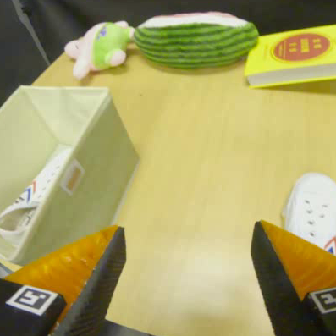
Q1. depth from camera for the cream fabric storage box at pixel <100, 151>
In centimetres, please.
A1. About 38.3cm.

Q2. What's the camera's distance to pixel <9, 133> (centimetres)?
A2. About 42.2cm.

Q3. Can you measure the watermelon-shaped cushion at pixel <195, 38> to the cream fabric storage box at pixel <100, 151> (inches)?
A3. About 13.5in.

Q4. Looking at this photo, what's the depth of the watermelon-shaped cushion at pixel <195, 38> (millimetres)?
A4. About 508mm.

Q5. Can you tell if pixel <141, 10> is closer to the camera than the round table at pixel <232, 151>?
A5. No.

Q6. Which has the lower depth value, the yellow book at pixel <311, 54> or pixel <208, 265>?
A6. Pixel <208, 265>.

